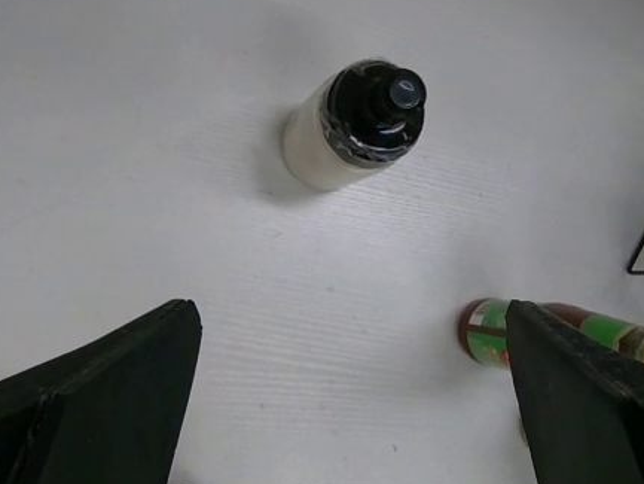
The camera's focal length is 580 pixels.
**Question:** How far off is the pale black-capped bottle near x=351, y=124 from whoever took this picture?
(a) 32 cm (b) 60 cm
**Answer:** (a) 32 cm

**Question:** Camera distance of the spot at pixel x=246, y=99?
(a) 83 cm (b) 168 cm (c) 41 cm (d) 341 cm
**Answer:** (c) 41 cm

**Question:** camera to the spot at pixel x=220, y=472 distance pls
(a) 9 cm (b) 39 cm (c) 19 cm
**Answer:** (b) 39 cm

